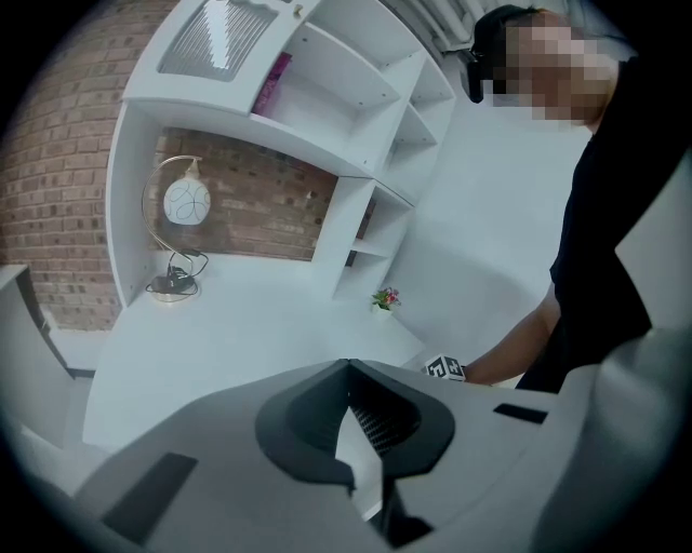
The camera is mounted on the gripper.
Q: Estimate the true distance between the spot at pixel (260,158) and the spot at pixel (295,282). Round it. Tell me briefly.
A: Straight-line distance, the spot at pixel (260,158) to the spot at pixel (295,282): 22 inches.
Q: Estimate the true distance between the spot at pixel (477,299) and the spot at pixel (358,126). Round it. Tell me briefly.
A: Straight-line distance, the spot at pixel (477,299) to the spot at pixel (358,126): 36 inches.
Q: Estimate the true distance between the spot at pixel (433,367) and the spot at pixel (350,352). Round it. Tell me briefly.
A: Straight-line distance, the spot at pixel (433,367) to the spot at pixel (350,352): 9 inches.
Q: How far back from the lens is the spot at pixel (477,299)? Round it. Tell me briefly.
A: The spot at pixel (477,299) is at a depth of 25 inches.
